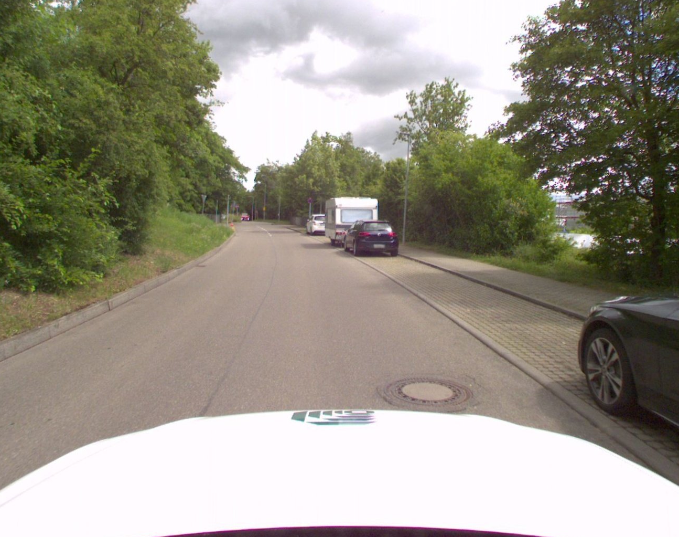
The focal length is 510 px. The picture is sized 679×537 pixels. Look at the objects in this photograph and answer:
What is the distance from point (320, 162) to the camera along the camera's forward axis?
4402cm

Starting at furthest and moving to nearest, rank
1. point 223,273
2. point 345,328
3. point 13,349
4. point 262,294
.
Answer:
1. point 223,273
2. point 262,294
3. point 345,328
4. point 13,349

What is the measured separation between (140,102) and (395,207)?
24.4 meters

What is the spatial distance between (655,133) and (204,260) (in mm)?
14042

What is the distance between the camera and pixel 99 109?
907 centimetres

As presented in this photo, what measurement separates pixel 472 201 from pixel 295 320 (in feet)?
45.4

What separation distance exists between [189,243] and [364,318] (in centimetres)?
1469

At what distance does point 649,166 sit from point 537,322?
15.0ft

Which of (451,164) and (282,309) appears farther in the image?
(451,164)

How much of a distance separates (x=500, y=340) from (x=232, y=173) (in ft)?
215

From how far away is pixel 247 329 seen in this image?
733 cm

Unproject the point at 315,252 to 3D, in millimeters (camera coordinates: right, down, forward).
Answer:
(-1106, -790, 23238)

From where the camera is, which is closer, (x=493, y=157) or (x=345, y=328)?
(x=345, y=328)

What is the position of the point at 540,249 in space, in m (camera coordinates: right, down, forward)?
(6.39, -0.64, 16.42)

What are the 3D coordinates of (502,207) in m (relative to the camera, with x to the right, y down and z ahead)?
(5.95, -2.24, 18.64)

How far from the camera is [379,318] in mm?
8007

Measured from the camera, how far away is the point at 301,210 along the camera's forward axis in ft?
228

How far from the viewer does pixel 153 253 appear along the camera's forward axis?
15160 millimetres

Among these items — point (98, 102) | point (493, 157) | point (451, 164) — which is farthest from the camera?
point (451, 164)

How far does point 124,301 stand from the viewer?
30.9ft

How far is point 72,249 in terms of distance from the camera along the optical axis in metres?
8.63

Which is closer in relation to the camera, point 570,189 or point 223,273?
point 570,189

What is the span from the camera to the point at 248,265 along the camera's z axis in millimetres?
16936
